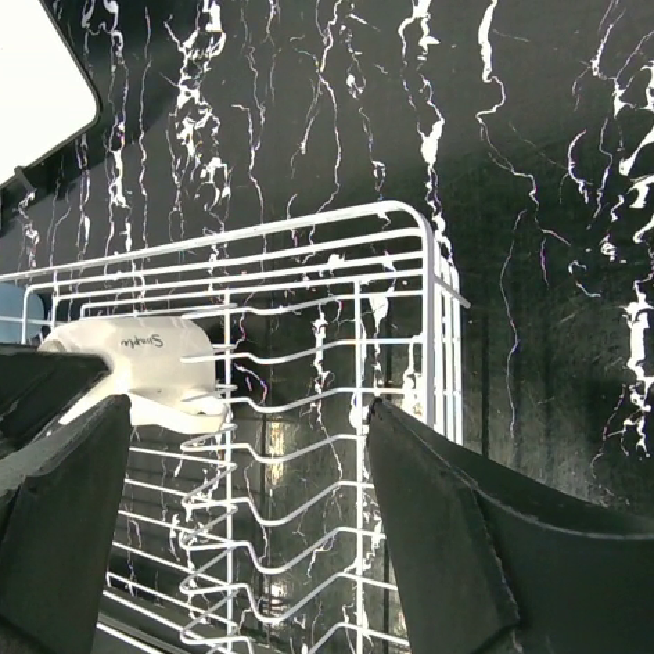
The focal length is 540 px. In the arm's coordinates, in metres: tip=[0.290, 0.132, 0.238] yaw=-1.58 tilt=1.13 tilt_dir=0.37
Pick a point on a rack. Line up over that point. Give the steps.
Rack: at (251, 534)
Going straight down, the gripper lands at: (483, 406)
Offset right in the picture ≈ -0.179 m
Offset up in the picture ≈ -0.098 m
Picture right, in the arm's axes = (cos(yaw), sin(yaw)) = (cos(-1.58), sin(-1.58)) = (-0.009, -1.000)
Picture up, in the arm's axes = (-sin(yaw), cos(yaw)) = (1.000, -0.009)
Move = offset right * picture right + offset up * picture up = -0.179 * (-0.009, -1.000) + (-0.098) * (1.000, -0.009) = (-0.096, 0.180) m
Goal = tip + move = (0.290, 0.132) + (-0.096, 0.180) = (0.194, 0.312) m
Length of the move = sqrt((-0.096)^2 + 0.180^2) = 0.204 m
Lined up before moving (within 0.02 m)? 0.204 >= 0.02, so no
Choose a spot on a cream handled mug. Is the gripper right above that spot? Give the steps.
Cream handled mug: at (171, 391)
Going straight down, the gripper lands at: (483, 406)
Offset right in the picture ≈ -0.185 m
Offset up in the picture ≈ 0.012 m
Picture right, in the arm's axes = (cos(yaw), sin(yaw)) = (cos(-1.58), sin(-1.58)) = (-0.009, -1.000)
Picture up, in the arm's axes = (-sin(yaw), cos(yaw)) = (1.000, -0.009)
Move = offset right * picture right + offset up * picture up = -0.185 * (-0.009, -1.000) + 0.012 * (1.000, -0.009) = (0.014, 0.185) m
Goal = tip + move = (0.290, 0.132) + (0.014, 0.185) = (0.304, 0.317) m
Length of the move = sqrt(0.014^2 + 0.185^2) = 0.186 m
Lined up (within 0.02 m)? 0.186 >= 0.02, so no
